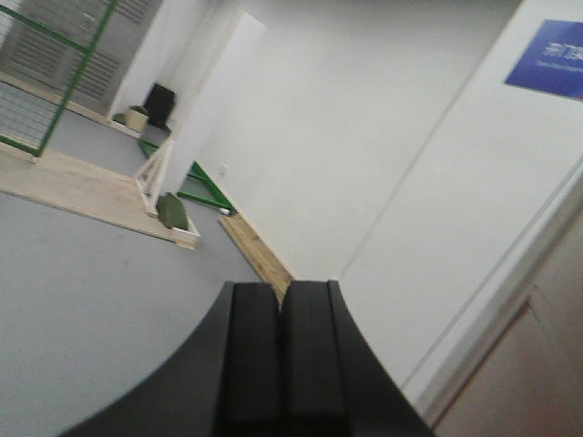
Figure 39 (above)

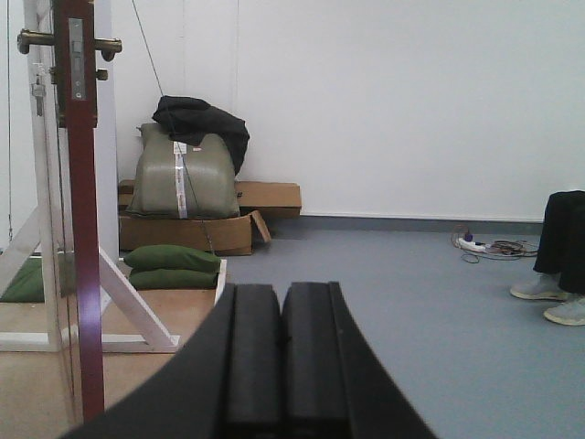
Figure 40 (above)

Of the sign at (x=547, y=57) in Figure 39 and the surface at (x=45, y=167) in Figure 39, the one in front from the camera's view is the sign at (x=547, y=57) in Figure 39.
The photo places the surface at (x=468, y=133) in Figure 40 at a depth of three hundred nineteen centimetres.
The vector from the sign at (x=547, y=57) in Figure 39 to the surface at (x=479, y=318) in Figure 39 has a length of one hundred eleven centimetres.
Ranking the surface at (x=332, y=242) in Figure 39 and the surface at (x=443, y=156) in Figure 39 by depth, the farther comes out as the surface at (x=332, y=242) in Figure 39.
